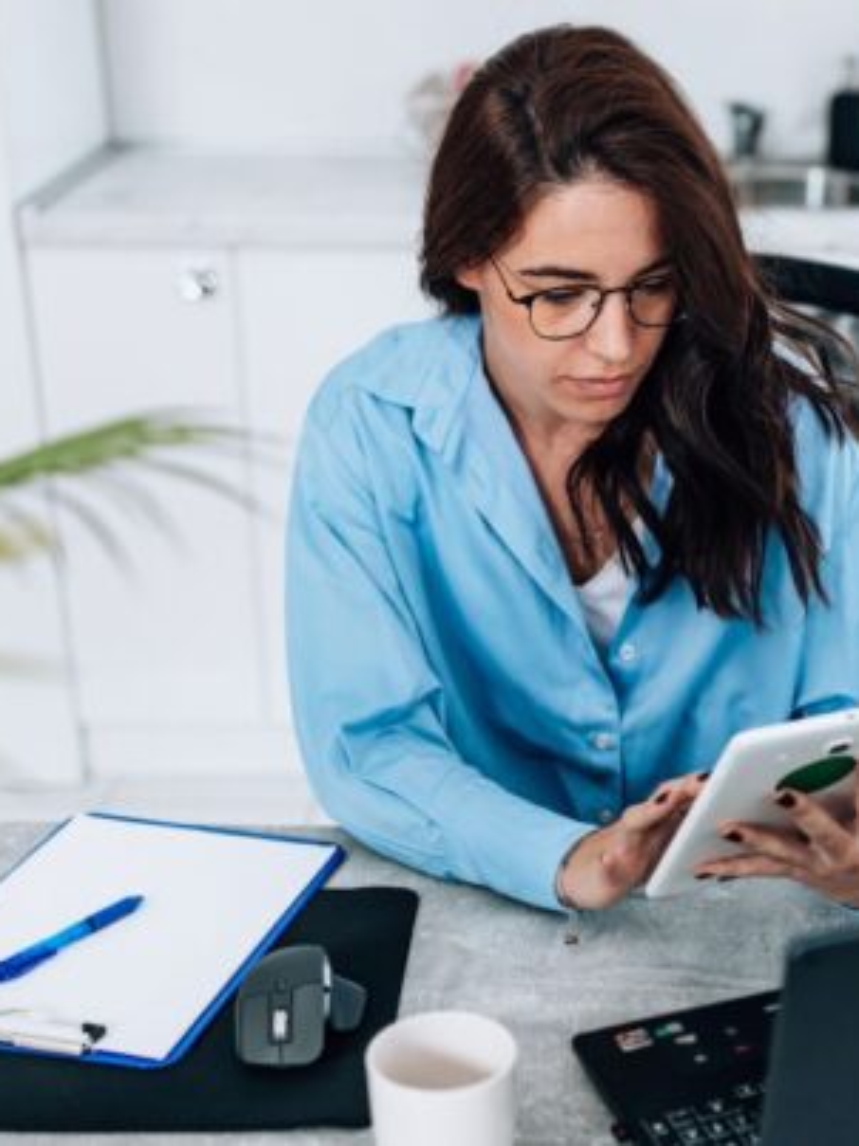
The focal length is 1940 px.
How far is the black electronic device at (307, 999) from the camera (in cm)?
118.6
